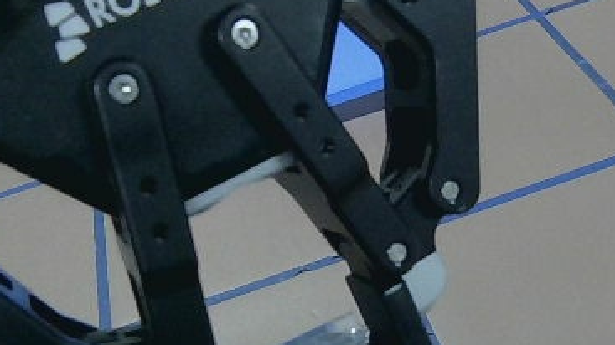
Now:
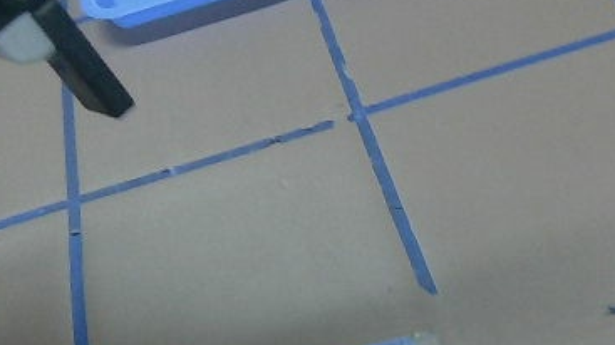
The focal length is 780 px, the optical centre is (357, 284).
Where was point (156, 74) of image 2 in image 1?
hidden
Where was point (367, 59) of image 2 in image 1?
hidden
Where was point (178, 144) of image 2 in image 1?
[208, 276]
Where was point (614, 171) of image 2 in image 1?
out of view
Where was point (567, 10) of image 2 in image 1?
[584, 133]
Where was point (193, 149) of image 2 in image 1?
[223, 281]
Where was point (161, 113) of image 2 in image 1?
hidden
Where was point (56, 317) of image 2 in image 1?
out of view
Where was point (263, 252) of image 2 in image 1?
out of view
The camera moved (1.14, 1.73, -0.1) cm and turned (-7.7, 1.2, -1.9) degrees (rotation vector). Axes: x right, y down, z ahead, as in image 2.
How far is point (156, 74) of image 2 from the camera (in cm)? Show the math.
In image 1: hidden, so can't triangulate
Depth ≈ 68.8 cm
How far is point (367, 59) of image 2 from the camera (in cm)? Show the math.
In image 1: hidden, so can't triangulate
Depth ≈ 65.9 cm
